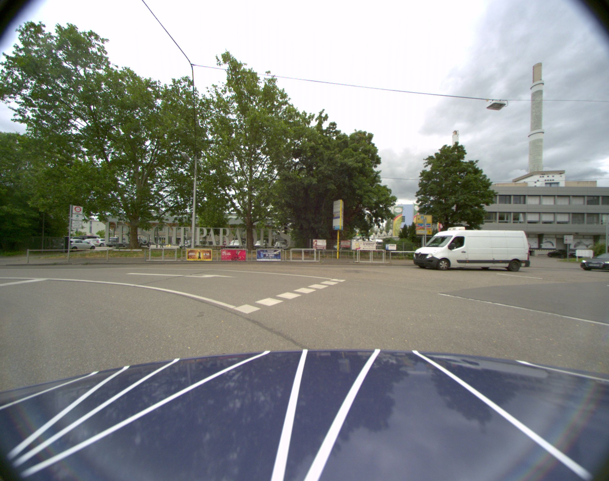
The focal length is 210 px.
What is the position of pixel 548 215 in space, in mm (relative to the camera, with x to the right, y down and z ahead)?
(44025, -5020, 38690)

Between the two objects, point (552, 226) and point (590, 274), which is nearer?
point (590, 274)

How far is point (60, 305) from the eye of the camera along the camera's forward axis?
5.32 meters

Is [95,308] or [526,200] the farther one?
[526,200]

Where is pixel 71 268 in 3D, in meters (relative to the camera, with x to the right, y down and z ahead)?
(-15.05, 1.62, 13.74)

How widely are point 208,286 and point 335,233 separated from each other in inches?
633

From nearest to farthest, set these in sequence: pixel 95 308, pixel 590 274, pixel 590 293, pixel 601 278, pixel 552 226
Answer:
pixel 95 308 < pixel 590 293 < pixel 601 278 < pixel 590 274 < pixel 552 226

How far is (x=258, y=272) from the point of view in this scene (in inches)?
437

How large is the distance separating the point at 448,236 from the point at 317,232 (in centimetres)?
1023

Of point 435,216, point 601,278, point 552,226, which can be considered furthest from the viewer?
point 552,226

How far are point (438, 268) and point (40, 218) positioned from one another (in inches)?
1585

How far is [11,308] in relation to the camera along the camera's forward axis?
5067 mm

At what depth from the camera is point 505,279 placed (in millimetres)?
9830

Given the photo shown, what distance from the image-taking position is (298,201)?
20.1 metres

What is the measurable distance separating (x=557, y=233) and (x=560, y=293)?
52336 mm

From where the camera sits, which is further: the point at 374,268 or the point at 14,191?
the point at 14,191

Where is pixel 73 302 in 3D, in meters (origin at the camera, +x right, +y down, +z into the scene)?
(-6.01, 1.54, 5.53)

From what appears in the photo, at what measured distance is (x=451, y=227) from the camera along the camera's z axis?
2224 cm

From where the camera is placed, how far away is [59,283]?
7781 mm

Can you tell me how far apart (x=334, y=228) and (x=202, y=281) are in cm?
1261

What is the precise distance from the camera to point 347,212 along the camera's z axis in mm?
20447

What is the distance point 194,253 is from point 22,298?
10105 millimetres

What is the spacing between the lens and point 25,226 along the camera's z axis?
21.6m
